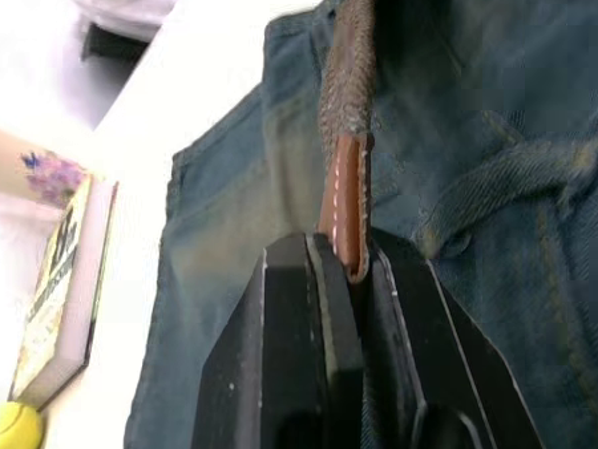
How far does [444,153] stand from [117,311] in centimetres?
38.9

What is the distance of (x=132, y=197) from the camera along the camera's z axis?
582 mm

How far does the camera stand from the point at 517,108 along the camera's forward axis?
161 mm

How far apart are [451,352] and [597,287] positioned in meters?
0.08

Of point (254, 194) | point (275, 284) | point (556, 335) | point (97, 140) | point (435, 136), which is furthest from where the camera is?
point (97, 140)

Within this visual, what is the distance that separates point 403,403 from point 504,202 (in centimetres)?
10.0

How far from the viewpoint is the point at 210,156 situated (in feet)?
1.33

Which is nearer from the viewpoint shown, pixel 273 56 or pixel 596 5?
pixel 596 5

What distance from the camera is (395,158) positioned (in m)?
0.20

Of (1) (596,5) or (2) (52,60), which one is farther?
(2) (52,60)

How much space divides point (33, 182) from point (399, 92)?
0.62 meters

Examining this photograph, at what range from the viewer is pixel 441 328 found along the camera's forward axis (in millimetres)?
66

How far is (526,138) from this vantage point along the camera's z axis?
0.15 meters

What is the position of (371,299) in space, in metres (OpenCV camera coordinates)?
(0.010, 0.011, 0.075)

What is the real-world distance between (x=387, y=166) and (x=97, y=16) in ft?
2.95

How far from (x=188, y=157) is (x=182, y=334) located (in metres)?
0.15

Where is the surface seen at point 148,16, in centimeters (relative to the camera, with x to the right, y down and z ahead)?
(-26.9, -37.0, 92.2)

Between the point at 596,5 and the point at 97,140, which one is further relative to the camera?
the point at 97,140

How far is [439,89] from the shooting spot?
19.4 cm

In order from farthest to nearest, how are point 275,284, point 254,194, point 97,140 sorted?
point 97,140, point 254,194, point 275,284

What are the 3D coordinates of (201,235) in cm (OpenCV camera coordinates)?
(-6.7, 0.8, 36.0)

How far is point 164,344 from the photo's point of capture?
36.1cm

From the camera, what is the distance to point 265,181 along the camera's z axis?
313 mm
